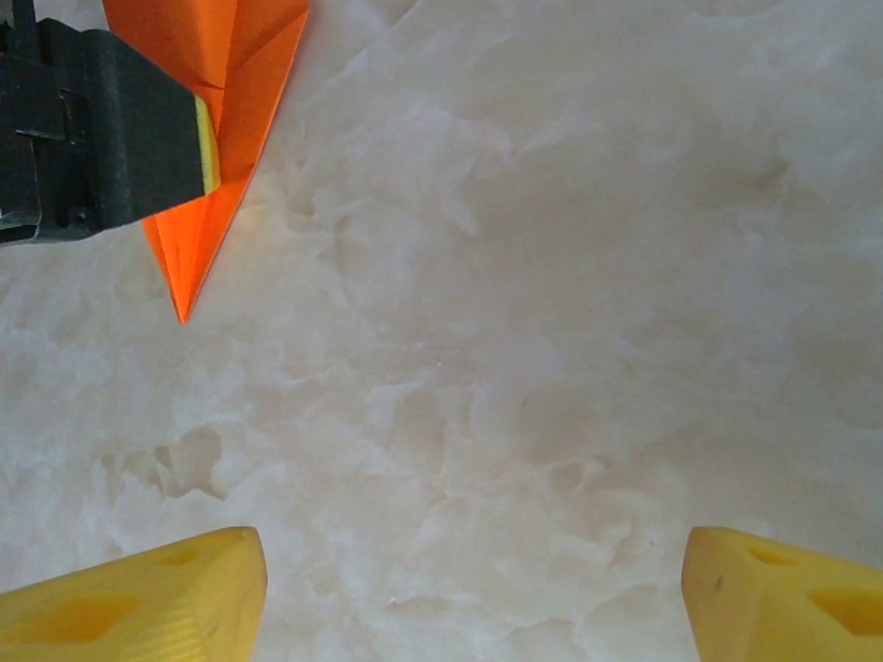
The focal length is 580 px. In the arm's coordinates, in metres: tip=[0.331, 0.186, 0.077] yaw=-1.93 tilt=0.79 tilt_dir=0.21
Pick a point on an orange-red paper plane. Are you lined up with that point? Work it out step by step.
Orange-red paper plane: pixel (224, 34)
Where the gripper would land if lowered straight down: (596, 515)
Error right in the image ≈ -0.145 m
Error up in the image ≈ 0.190 m
Image right, in the arm's axes = (cos(yaw), sin(yaw)) = (cos(-1.93), sin(-1.93)) = (-0.352, -0.936)
Image up, in the arm's axes = (-sin(yaw), cos(yaw)) = (0.936, -0.352)
Move = error right × image right + error up × image up = -0.145 × (-0.352, -0.936) + 0.190 × (0.936, -0.352) = (0.229, 0.069) m
Target = tip + move = (0.331, 0.186) + (0.229, 0.069) = (0.560, 0.255) m
Distance to move = √(0.229² + 0.069²) = 0.239 m
Lined up (within 0.02 m)? 0.239 ≥ 0.02, so no
